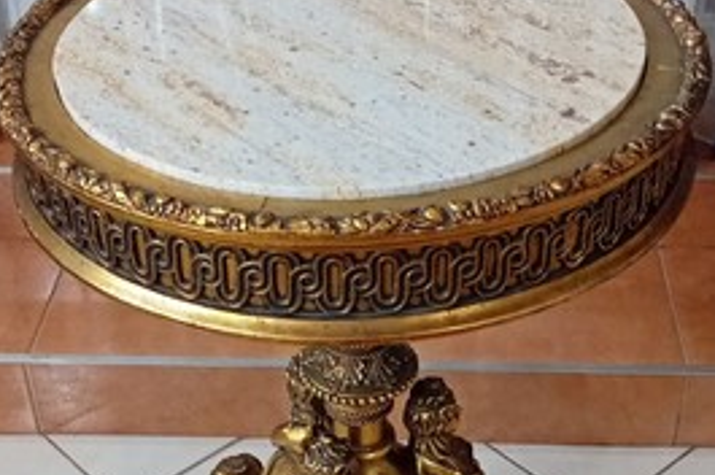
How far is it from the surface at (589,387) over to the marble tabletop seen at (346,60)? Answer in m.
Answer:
Measured in 3D, the distance from the surface at (589,387) to the marble tabletop seen at (346,60) is 0.675m.
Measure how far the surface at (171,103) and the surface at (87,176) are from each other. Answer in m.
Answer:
The vector from the surface at (171,103) to the surface at (87,176) has a length of 0.088m.
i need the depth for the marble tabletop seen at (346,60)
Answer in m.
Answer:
In camera coordinates, the marble tabletop seen at (346,60) has a depth of 1.156m.
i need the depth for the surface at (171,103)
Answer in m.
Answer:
The distance between the camera and the surface at (171,103) comes out to 1.113m.
